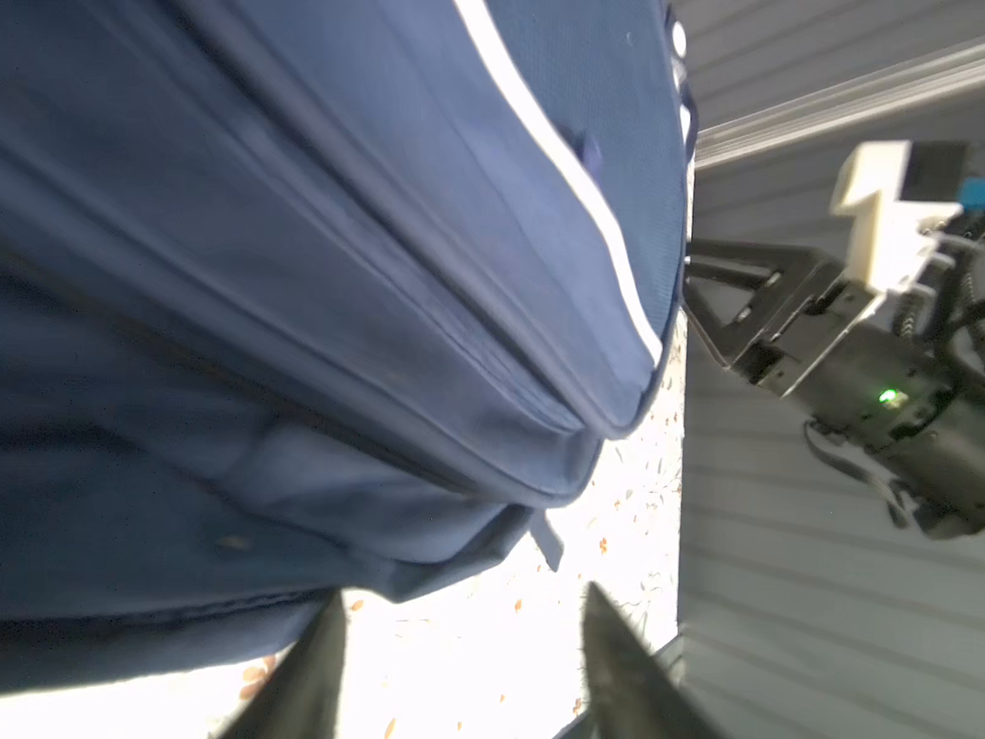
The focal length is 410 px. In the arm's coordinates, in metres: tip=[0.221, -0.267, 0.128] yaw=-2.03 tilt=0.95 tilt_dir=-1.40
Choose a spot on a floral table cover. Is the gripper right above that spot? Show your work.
Floral table cover: pixel (477, 641)
Going straight down, the gripper lands at: (249, 511)
Offset right in the image ≈ 0.143 m
Offset up in the image ≈ -0.108 m
Image right, in the arm's axes = (cos(yaw), sin(yaw)) = (cos(-2.03), sin(-2.03)) = (-0.443, -0.896)
Image up, in the arm's axes = (-sin(yaw), cos(yaw)) = (0.896, -0.443)
Move = offset right * image right + offset up * image up = 0.143 * (-0.443, -0.896) + (-0.108) * (0.896, -0.443) = (-0.160, -0.080) m
Goal = tip + move = (0.221, -0.267) + (-0.160, -0.080) = (0.061, -0.347) m
Distance to move = sqrt((-0.160)^2 + (-0.080)^2) = 0.179 m
Lined up (within 0.02 m)? 0.179 >= 0.02, so no
